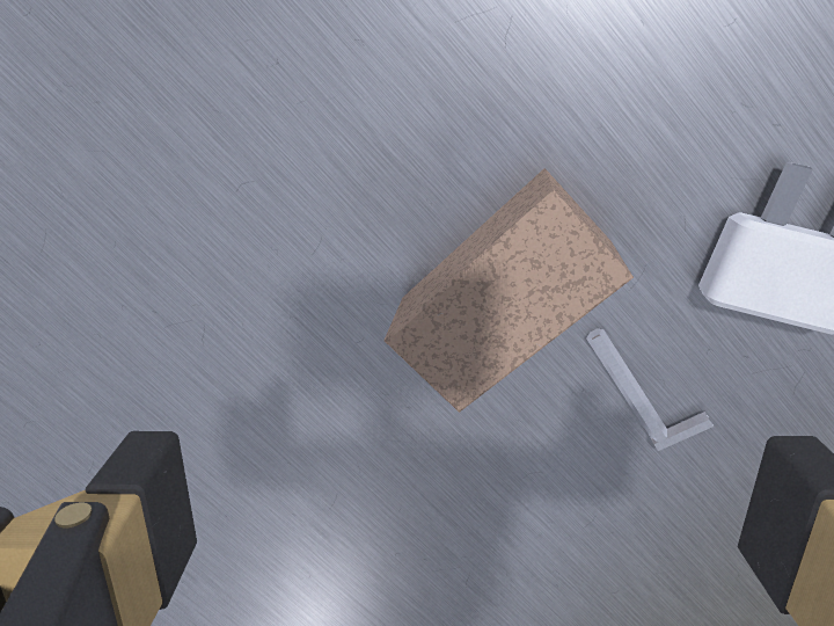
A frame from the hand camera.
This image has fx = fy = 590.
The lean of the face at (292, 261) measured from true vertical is 90 degrees.
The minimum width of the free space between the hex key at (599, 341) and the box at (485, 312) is 0.02 m.
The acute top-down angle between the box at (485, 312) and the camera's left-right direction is 45 degrees.
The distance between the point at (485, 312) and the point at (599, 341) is 0.06 m.
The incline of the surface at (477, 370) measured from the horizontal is 0 degrees.
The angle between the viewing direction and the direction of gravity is 24 degrees.
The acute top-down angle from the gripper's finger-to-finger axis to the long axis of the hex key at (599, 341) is 54 degrees.
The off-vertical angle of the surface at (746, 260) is 88 degrees.
